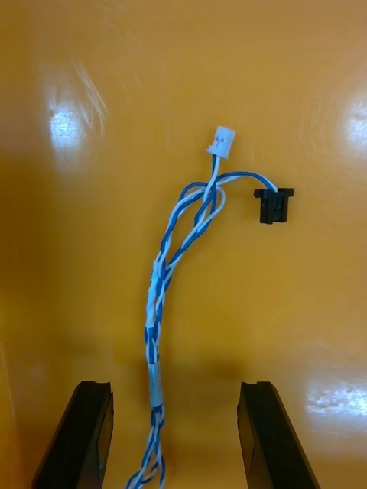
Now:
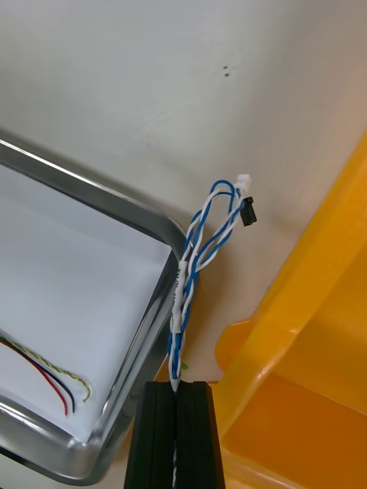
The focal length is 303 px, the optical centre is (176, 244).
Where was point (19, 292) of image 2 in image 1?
out of view
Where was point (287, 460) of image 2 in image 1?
out of view
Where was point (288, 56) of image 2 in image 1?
out of view
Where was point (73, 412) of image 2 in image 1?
out of view
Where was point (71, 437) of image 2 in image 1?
out of view
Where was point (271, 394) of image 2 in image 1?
out of view
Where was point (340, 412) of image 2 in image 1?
out of view
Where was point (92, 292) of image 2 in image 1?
out of view
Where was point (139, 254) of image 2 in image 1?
out of view
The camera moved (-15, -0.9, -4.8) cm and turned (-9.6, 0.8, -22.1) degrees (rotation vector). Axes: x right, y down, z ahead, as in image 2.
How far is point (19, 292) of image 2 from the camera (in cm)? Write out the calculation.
Match in image 1: out of view, so can't triangulate
Depth by eye ≈ 22.4 cm
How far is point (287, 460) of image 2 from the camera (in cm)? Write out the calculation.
Match in image 1: out of view, so can't triangulate
Depth by eye ≈ 15.7 cm
